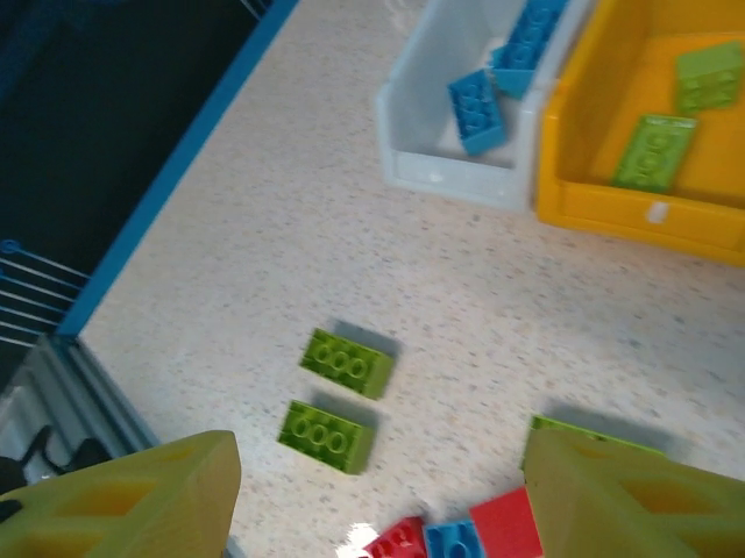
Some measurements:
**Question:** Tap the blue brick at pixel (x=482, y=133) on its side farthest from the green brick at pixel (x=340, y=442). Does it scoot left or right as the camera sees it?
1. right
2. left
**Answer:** 2

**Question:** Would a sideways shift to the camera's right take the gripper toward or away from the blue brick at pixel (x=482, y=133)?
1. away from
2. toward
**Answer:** 2

